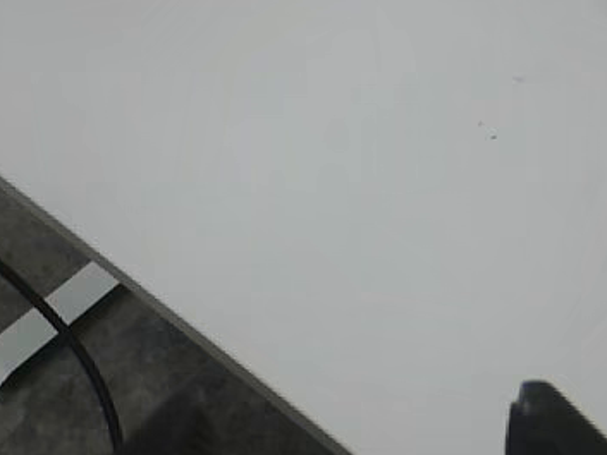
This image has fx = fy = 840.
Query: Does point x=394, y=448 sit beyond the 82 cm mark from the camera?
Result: no
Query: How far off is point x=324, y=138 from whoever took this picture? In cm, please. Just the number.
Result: 45.9
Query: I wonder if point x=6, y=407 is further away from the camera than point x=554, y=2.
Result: yes
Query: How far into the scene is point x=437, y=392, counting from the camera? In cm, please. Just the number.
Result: 36.4
